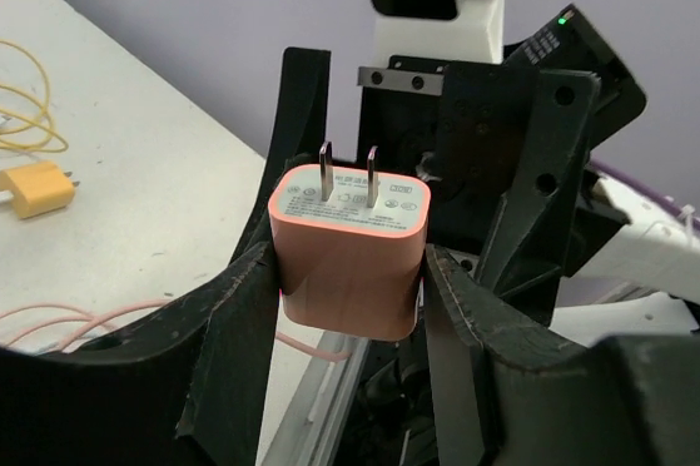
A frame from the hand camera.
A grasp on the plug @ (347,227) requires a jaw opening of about 4.0 cm.
